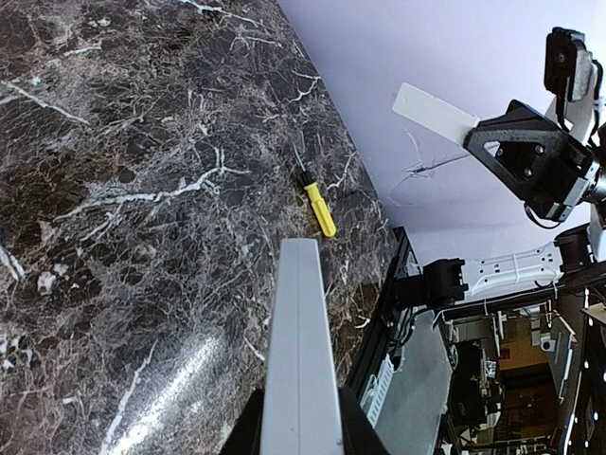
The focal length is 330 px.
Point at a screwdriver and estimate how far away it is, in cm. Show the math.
Position in the image: (318, 204)
Edges: (293, 148), (332, 236)
Size in pixels = sqrt((332 - 293)**2 + (236 - 148)**2) = 96 px
Physical size ~ 14.1 cm
Depth = focal length * physical size / size in pixels = 330 * 14.1 / 96 = 48.5 cm
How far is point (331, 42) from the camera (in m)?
0.644
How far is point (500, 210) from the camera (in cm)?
66.4
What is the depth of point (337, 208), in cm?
52.9
